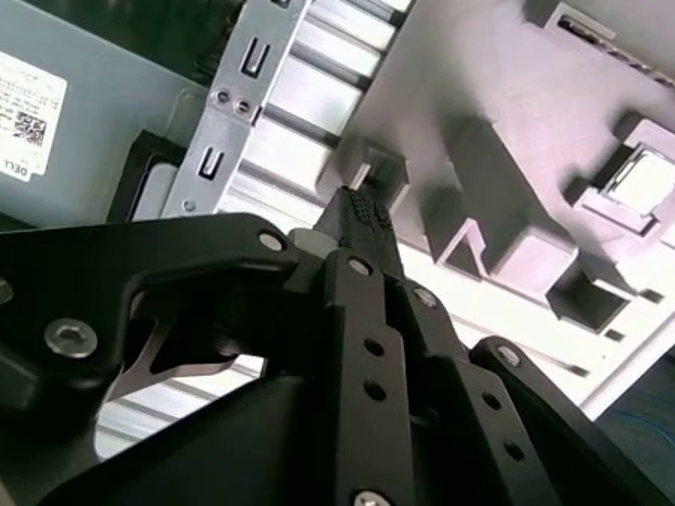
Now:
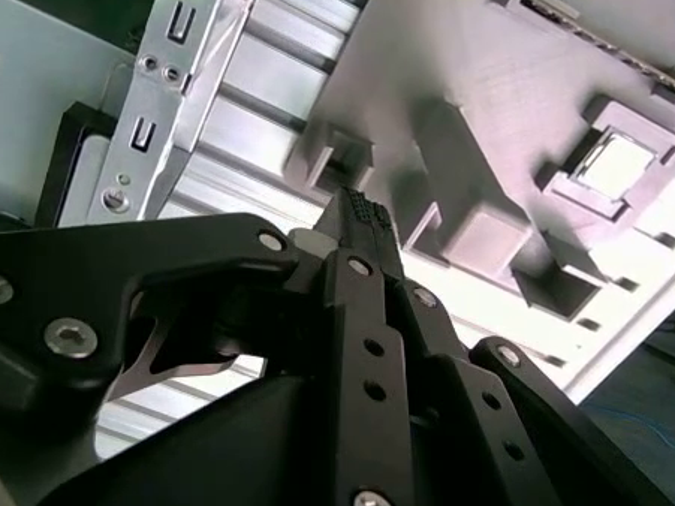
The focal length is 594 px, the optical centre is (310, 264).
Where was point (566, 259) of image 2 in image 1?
[596, 273]
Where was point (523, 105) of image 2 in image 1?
[555, 122]
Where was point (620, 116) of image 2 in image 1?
[651, 133]
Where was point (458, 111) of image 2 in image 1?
[491, 128]
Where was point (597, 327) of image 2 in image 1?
[622, 337]
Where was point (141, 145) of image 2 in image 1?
[208, 174]
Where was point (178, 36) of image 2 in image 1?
[252, 70]
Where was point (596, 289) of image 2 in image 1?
[625, 302]
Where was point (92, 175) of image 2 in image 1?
[157, 202]
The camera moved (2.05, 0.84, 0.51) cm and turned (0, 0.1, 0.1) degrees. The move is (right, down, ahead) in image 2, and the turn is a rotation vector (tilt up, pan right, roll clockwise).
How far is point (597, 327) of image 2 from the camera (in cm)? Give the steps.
Same point in image 1: (622, 337)
Lens distortion: small
Corrected for the turn = (622, 337) rotated by (0, -0.1, -0.1) degrees = (621, 336)
Parallax in x = 621 - 597 = 24 px
Pixels from centre = 621 - 310 = 311 px
Depth = (focal length * move right - pixels from centre * move ahead) / parallax = (594 * 2.05 - 311 * 0.51) / 24 = (1217.7 - 158.61) / 24 = 1059.09 / 24 = 44.1 cm
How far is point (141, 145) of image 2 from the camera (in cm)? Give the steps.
Same point in image 1: (208, 174)
Lens distortion: small
Corrected for the turn = (208, 174) rotated by (0, -0.1, -0.1) degrees = (207, 174)
Parallax in x = 207 - 141 = 66 px
Pixels from centre = 207 - 310 = -103 px
Depth = (focal length * move right - pixels from centre * move ahead) / parallax = (594 * 2.05 - (-103) * 0.51) / 66 = (1217.7 - (-52.53)) / 66 = 1270.23 / 66 = 19.2 cm
